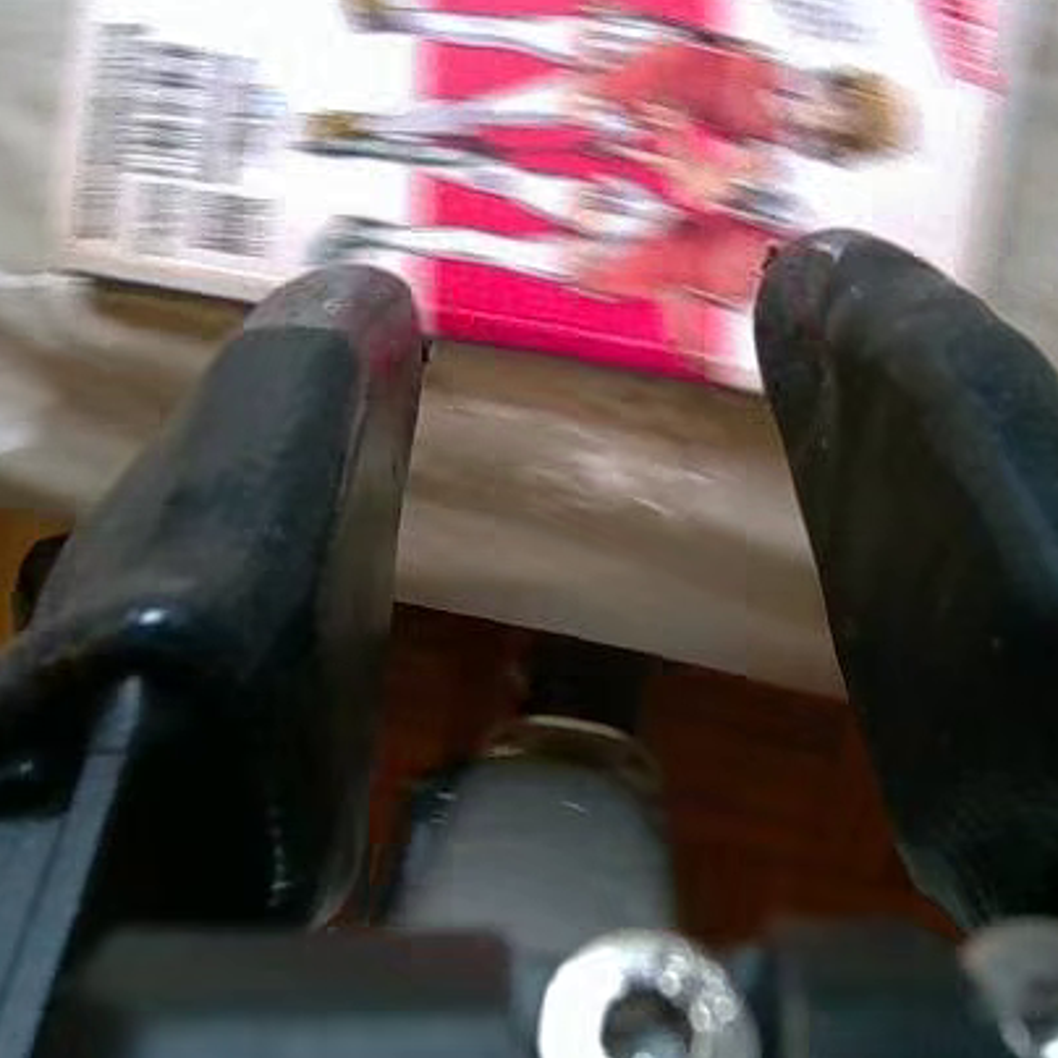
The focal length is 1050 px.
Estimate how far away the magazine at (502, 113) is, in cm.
23.9
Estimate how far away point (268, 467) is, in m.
0.061
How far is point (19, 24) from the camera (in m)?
0.247
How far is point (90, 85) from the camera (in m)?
0.245
